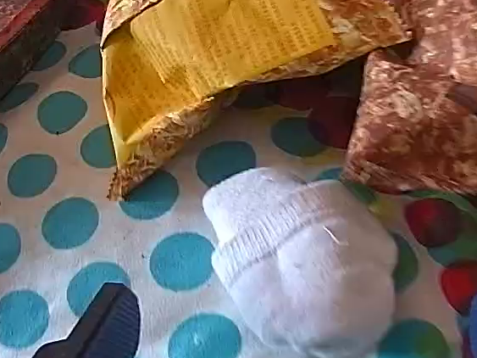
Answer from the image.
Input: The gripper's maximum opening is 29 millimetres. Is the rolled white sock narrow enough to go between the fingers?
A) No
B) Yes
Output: A)
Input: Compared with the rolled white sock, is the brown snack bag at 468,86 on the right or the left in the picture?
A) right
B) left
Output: A)
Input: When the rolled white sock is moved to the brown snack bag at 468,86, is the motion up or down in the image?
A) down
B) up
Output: B)
